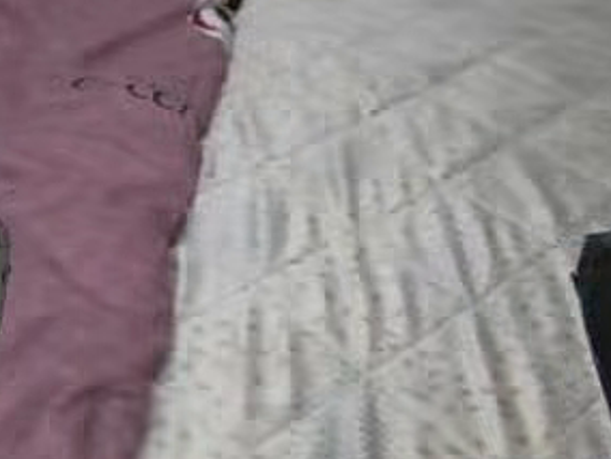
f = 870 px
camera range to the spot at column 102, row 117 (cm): 63
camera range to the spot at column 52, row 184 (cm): 57
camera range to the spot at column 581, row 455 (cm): 49
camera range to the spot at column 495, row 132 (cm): 73
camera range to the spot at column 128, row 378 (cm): 46
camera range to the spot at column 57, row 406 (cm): 43
